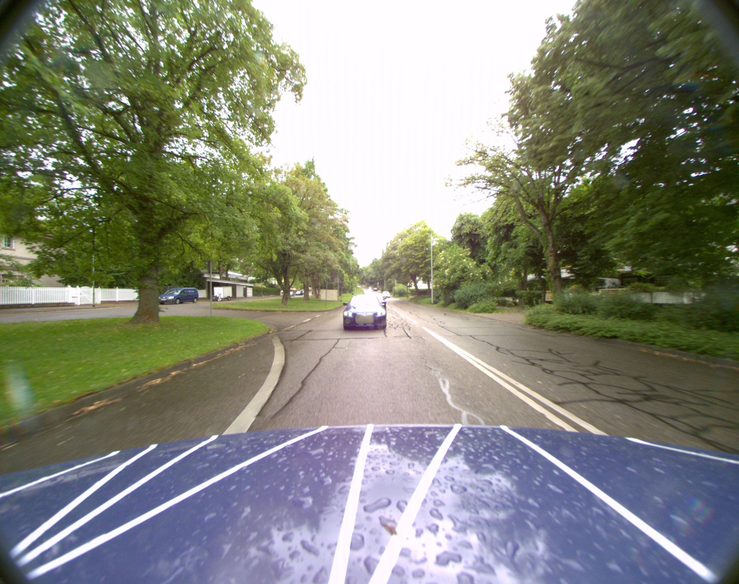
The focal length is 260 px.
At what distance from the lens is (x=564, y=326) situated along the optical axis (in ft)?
31.1

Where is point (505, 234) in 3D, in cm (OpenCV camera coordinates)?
(1183, -526, 2277)

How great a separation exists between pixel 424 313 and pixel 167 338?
1510 centimetres

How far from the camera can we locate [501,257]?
23.3 meters

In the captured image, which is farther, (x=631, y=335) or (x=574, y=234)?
(x=574, y=234)

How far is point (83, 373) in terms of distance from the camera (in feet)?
16.7

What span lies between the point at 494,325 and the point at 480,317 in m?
3.33

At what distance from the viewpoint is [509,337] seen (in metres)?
9.11

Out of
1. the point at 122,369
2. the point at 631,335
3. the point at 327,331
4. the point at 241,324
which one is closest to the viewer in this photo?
the point at 122,369

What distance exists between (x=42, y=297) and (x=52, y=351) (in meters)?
21.8

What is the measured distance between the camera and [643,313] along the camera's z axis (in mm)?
8294

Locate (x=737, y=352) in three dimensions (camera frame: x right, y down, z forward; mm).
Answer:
(7645, 1188, 5410)

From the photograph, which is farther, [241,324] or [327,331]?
[241,324]

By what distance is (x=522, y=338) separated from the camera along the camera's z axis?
900cm

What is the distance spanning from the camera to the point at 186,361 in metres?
6.25

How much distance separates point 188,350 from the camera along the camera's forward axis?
7.09 meters

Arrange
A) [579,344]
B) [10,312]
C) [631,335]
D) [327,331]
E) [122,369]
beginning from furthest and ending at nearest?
[10,312] > [327,331] > [579,344] > [631,335] > [122,369]

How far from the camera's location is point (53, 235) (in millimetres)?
11088

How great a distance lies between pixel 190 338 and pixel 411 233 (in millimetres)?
36812

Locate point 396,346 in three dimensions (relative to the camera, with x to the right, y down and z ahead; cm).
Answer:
(78, 157, 783)

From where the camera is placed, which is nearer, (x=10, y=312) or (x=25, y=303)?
(x=10, y=312)

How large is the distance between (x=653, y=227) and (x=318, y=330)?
1137 centimetres

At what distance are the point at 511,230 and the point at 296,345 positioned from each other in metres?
21.8
